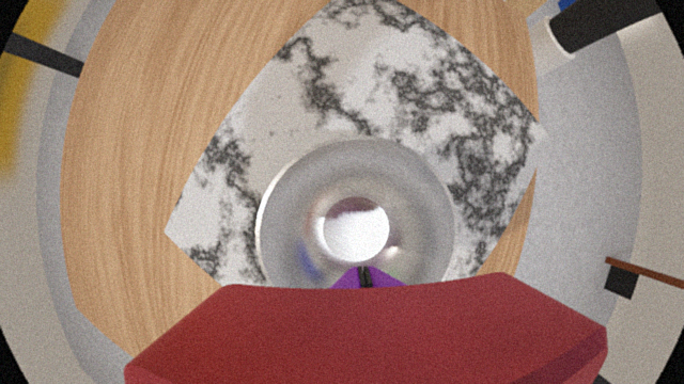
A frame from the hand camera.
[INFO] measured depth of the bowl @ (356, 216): 8.7 in
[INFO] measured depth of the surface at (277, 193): 7.0 in
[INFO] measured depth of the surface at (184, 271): 8.9 in
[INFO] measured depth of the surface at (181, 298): 8.9 in
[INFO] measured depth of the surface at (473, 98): 8.7 in
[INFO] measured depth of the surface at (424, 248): 7.9 in
